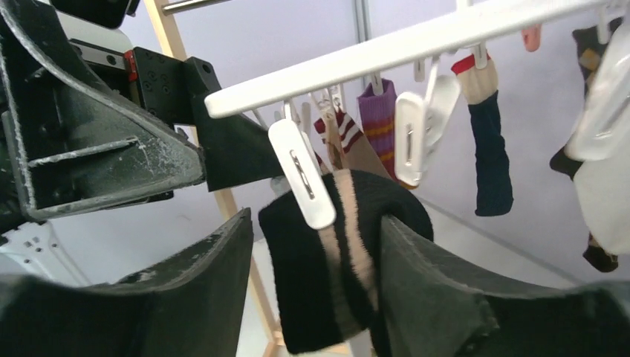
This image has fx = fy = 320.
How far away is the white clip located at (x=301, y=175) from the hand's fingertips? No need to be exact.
approx. 2 cm
